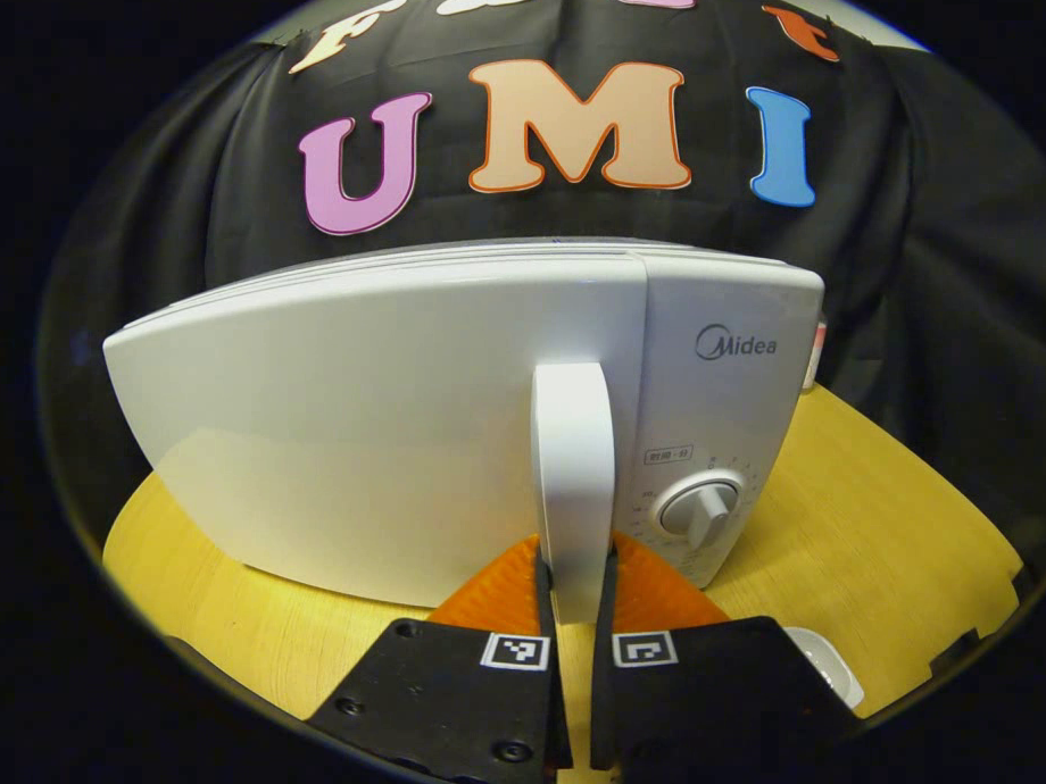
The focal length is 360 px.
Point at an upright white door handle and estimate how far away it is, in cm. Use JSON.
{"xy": [573, 466], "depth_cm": 9.0}
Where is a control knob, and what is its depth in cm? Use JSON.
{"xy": [702, 509], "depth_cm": 13.5}
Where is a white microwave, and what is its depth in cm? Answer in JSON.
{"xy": [385, 420], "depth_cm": 11.0}
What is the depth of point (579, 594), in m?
0.119
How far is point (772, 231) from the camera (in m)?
0.498
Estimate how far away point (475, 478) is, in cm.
12.4
